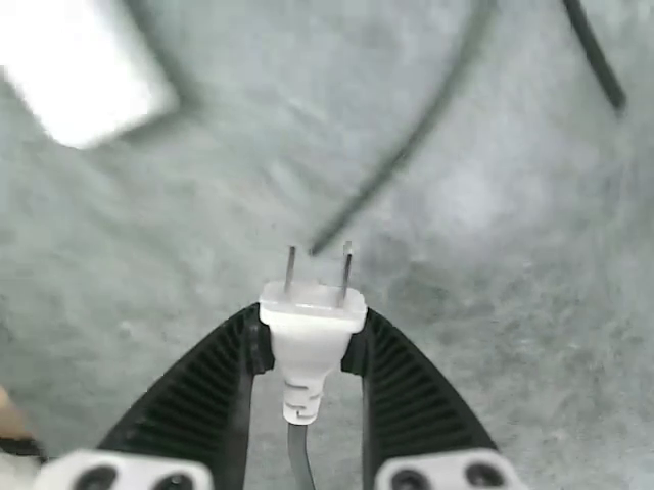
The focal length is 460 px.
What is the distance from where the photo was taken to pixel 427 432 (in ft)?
0.277

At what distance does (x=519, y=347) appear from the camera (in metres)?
0.186

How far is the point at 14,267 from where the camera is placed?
167mm

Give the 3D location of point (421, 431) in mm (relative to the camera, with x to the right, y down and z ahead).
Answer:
(16, 34, 85)

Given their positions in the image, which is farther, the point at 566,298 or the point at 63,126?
the point at 566,298

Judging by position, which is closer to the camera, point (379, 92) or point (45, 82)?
point (45, 82)

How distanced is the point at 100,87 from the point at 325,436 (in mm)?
164

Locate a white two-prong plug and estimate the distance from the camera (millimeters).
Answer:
[312, 307], 115 millimeters

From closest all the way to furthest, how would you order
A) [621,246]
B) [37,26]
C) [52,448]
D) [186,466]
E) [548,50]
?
1. [186,466]
2. [37,26]
3. [548,50]
4. [621,246]
5. [52,448]

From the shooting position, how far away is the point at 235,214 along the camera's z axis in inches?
6.26

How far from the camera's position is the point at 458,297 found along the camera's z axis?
17.5cm

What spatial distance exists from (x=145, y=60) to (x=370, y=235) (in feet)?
0.290

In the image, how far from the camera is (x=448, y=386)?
0.096 meters

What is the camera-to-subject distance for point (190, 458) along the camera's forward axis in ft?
0.256

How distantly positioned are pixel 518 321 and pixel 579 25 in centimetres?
10.5

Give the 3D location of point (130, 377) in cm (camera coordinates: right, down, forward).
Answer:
(-8.5, 5.4, 19.0)

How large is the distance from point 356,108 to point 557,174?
71 mm

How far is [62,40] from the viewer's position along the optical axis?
11.5cm
